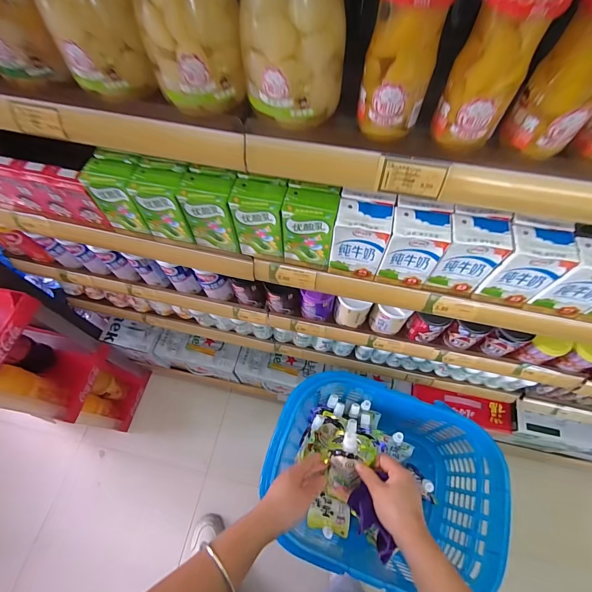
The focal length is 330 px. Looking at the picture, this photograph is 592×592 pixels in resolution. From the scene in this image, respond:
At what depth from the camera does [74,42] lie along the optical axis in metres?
0.32

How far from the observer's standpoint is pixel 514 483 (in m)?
1.26

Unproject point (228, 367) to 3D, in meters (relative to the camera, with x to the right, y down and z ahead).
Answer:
(-0.219, 0.231, 1.089)

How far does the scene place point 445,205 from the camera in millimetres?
392

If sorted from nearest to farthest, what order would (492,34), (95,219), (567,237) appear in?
1. (492,34)
2. (567,237)
3. (95,219)

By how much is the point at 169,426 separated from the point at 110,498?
303mm

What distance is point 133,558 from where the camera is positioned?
3.810 ft

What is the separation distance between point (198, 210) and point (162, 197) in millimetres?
44

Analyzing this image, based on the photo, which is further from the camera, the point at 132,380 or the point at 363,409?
the point at 132,380

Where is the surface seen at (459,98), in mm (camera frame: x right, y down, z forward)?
(141, -170, 287)

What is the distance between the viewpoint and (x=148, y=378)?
1.34 meters

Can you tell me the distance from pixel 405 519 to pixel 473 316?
28.4 cm

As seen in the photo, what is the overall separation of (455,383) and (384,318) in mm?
368

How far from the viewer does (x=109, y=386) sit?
120.7cm

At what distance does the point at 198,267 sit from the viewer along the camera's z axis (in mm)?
568

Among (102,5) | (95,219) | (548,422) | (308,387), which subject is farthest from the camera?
(548,422)

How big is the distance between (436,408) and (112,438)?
122.0 cm

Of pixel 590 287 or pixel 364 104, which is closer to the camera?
pixel 364 104

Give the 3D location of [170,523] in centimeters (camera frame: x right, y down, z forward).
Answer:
(-45.0, 81.5, 120.2)

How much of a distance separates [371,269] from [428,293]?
8.9 cm

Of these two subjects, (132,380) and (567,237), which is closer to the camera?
(567,237)

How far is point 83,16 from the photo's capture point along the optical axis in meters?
0.31

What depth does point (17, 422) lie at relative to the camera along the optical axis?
1.33 m
